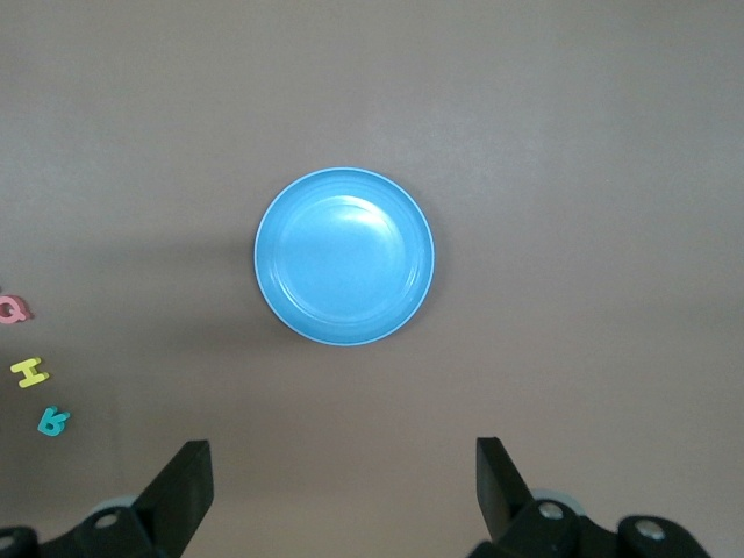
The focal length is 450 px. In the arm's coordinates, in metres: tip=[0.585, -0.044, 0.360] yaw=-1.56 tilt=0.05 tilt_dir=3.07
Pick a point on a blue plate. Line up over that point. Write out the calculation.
Blue plate: pixel (344, 244)
Going straight down, the gripper lands at: (363, 281)
Error right in the picture ≈ -0.021 m
Error up in the picture ≈ 0.042 m
Picture right, in the arm's axes = (cos(yaw), sin(yaw)) = (cos(-1.56), sin(-1.56)) = (0.011, -1.000)
Picture up, in the arm's axes = (-sin(yaw), cos(yaw)) = (1.000, 0.011)
Move = error right * picture right + error up * picture up = -0.021 * (0.011, -1.000) + 0.042 * (1.000, 0.011) = (0.042, 0.021) m
Target = tip + move = (0.585, -0.044) + (0.042, 0.021) = (0.627, -0.023) m
Distance to move = sqrt(0.042^2 + 0.021^2) = 0.047 m
Already lined up (within 0.02 m)? 0.047 >= 0.02, so no
